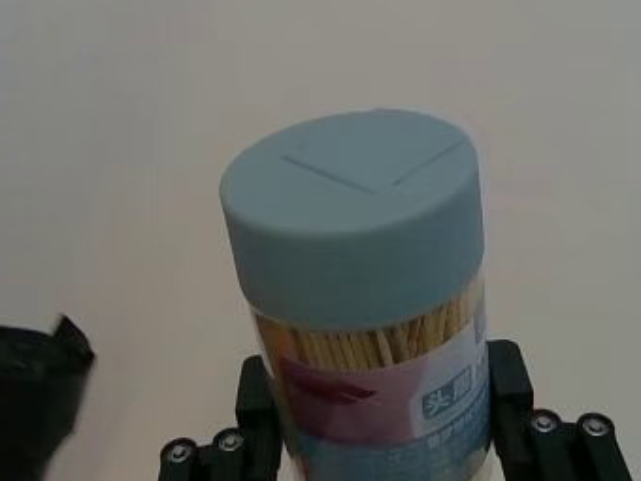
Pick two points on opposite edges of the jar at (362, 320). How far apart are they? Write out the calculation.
Real size ≈ 4.0 cm
Edges: (257, 328), (483, 311)
Size in the image = √((483 - 257)² + (328 - 311)²) = 227 px
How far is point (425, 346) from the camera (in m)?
0.121
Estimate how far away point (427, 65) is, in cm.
36.8
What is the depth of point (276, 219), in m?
0.114
